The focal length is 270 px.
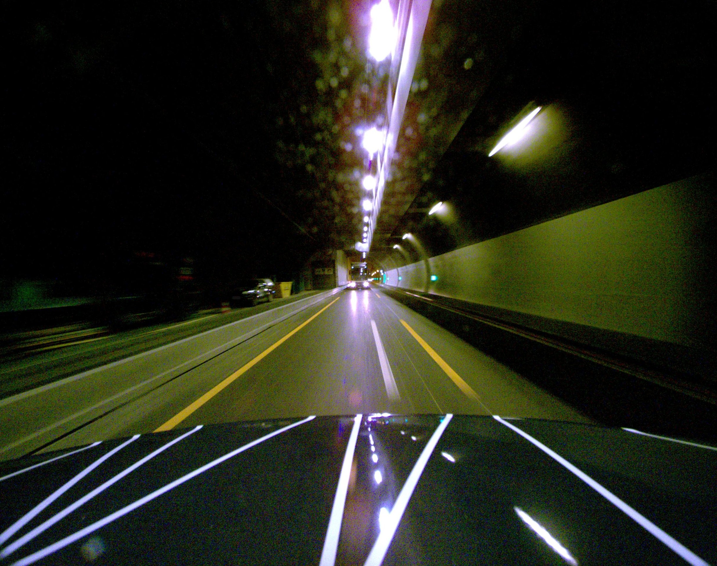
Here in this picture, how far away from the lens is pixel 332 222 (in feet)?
97.6

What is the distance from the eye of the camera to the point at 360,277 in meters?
38.7

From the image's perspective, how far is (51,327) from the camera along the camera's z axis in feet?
26.5

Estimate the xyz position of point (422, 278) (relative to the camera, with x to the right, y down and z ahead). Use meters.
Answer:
(6.35, -0.50, 26.81)

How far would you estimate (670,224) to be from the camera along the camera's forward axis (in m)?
5.03

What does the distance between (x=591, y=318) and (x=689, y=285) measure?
209 centimetres

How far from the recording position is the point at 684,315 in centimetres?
484

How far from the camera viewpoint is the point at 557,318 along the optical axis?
7.84 meters

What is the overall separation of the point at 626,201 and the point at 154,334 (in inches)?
538

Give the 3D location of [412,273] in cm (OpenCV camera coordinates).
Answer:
(644, -108, 3177)

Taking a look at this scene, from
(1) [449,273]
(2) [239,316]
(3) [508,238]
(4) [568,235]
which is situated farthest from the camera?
(1) [449,273]

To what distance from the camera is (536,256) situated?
904 centimetres

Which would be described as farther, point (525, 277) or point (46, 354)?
point (525, 277)

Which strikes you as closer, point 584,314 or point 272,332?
point 584,314

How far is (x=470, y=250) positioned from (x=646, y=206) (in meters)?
8.79

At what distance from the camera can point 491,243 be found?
38.6 ft

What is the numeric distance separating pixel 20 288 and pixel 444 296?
18.7m

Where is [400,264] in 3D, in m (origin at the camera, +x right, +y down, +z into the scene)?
(6.17, -2.71, 39.79)

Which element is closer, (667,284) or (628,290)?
(667,284)

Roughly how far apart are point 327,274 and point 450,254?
30.1 meters

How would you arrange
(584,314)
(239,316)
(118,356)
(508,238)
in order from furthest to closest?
(239,316)
(508,238)
(584,314)
(118,356)

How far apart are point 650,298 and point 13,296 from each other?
14.3 meters

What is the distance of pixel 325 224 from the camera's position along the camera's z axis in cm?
3036
